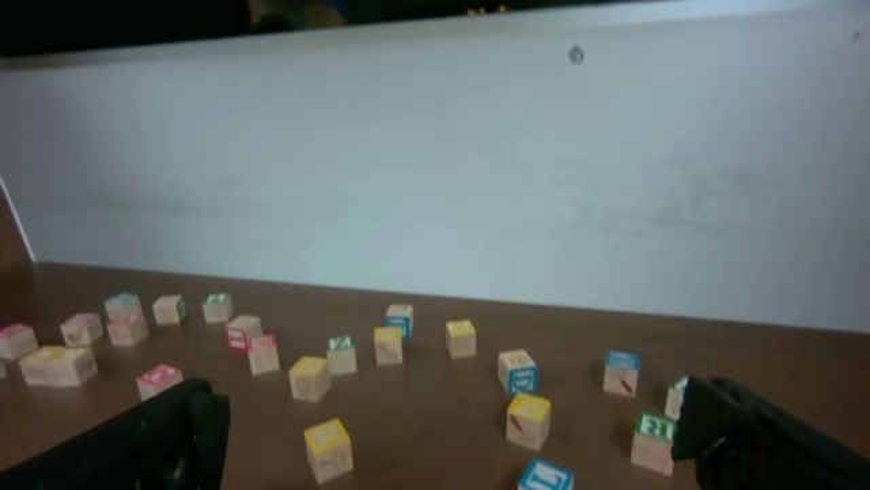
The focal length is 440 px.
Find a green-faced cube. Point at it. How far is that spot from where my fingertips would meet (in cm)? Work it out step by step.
Where the fingertips would meet: pixel (430, 405), depth ≈ 9.5 cm
Green-faced cube: pixel (343, 347), depth ≈ 49.9 cm
Ahead = object depth - fingertip depth = 49.9 - 9.5 = 40.4 cm
Right of the fingertips ≈ -9.9 cm
Down from the fingertips ≈ 8.3 cm
Straight-line distance = √(ahead² + right² + down²) = √(40.4² + (-9.9)² + 8.3²) = 42.4 cm
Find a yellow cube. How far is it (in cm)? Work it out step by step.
Position in the image: (328, 440)
Opposite edges: (307, 458), (349, 443)
Apparent span = √((349 - 307)² + (458 - 443)²) = 45 px
Actual span ≈ 3.6 cm
Distance from the camera = focal length · actual span / apparent span = 440 · 3.6 / 45 = 35.2 cm
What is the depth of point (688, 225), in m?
0.573
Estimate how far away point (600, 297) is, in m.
0.633
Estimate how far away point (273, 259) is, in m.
0.759
